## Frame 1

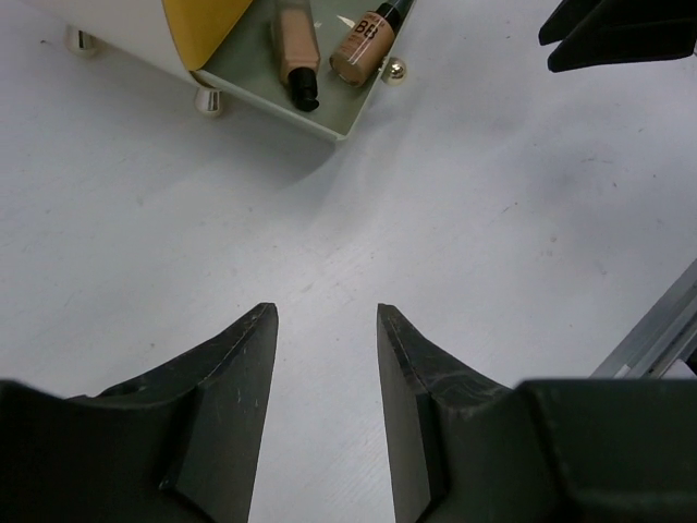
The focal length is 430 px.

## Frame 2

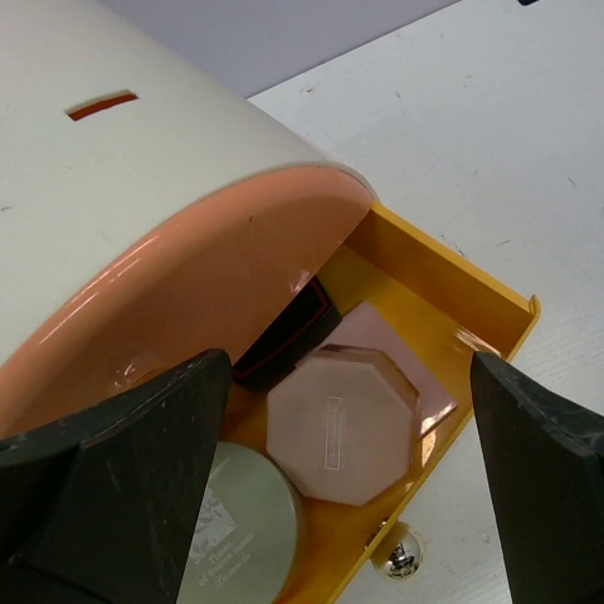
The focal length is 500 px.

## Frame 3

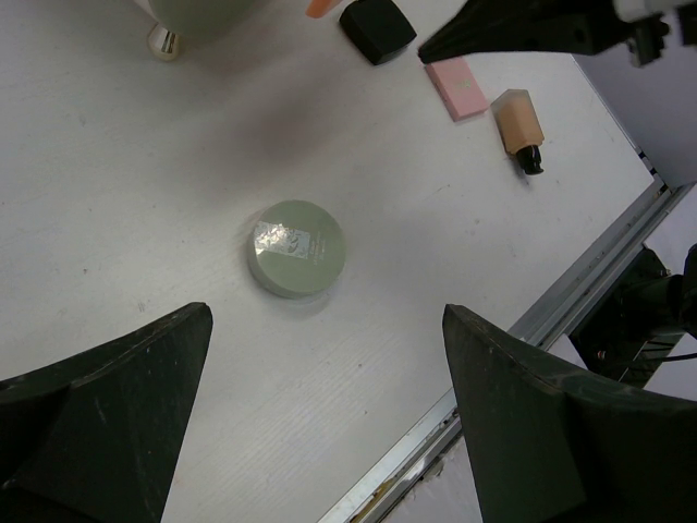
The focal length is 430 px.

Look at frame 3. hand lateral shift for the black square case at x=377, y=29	right: 4 cm
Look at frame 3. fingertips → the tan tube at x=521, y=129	42 cm
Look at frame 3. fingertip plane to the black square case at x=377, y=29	39 cm
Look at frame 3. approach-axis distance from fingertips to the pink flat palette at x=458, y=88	38 cm
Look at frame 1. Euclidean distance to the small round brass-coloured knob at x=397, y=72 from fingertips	28 cm
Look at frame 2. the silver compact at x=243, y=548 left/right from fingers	left: 4 cm
